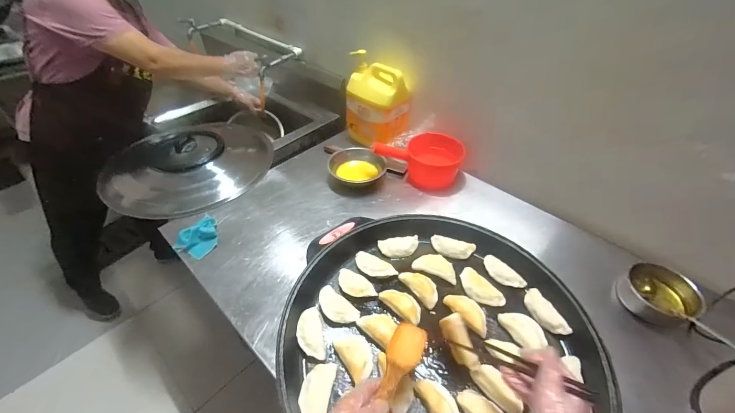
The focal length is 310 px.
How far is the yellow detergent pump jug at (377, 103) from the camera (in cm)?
103.3
